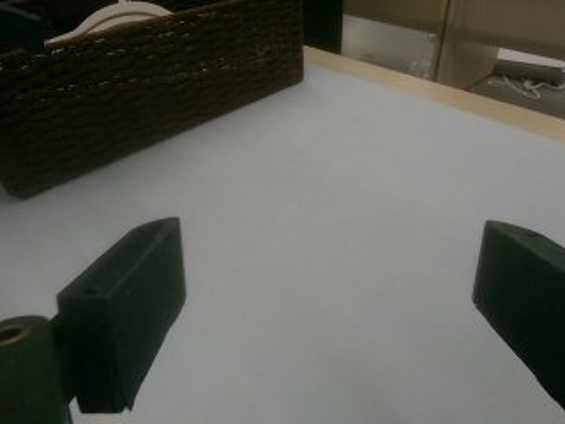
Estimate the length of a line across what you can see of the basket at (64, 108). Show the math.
Real span ≈ 11.3 cm
Opposite edges: (116, 28), (161, 139)
Apparent span = √((161 - 116)² + (139 - 28)²) = 120 px
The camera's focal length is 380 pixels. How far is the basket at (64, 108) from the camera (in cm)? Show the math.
Distance from the camera = focal length × real span / apparent span = 380 × 11.3 / 120 = 35.8 cm
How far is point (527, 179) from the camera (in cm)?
33.2
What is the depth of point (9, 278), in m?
0.280
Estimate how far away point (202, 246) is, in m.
0.293
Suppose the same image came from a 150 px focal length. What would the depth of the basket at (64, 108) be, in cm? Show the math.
Distance from the camera = focal length × real span / apparent span = 150 × 11.3 / 120 = 14.1 cm
